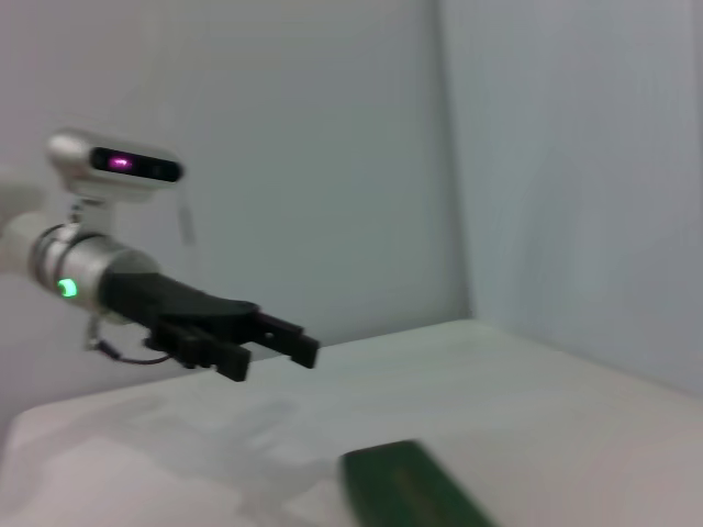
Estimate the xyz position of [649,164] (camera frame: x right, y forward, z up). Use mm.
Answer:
(260, 601, 91)

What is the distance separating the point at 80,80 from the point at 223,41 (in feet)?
0.524

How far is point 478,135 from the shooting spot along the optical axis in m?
0.867

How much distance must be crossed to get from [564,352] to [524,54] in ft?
1.130

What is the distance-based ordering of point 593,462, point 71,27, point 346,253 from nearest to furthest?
point 593,462 → point 71,27 → point 346,253

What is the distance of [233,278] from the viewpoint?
83.9 centimetres

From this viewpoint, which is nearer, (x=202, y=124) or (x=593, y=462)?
(x=593, y=462)

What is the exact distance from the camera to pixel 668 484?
490 millimetres

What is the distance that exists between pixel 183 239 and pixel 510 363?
0.413 m

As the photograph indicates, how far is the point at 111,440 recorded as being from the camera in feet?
2.109

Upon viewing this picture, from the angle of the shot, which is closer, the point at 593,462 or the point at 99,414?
the point at 593,462

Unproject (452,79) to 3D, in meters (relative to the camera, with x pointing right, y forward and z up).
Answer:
(0.124, 0.890, 0.248)

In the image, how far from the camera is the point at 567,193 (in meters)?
0.720

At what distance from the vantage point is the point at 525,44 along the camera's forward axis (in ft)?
2.399

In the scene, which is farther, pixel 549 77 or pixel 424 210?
pixel 424 210

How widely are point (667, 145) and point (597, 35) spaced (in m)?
0.131

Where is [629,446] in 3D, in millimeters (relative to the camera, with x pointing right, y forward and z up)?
(223, 552, -148)

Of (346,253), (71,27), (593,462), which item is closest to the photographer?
(593,462)

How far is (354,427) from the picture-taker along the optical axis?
63.1 cm

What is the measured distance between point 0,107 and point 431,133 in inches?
20.18

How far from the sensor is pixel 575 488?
495 millimetres

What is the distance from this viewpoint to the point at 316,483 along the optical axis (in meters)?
0.531

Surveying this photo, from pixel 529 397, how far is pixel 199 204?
43.8cm
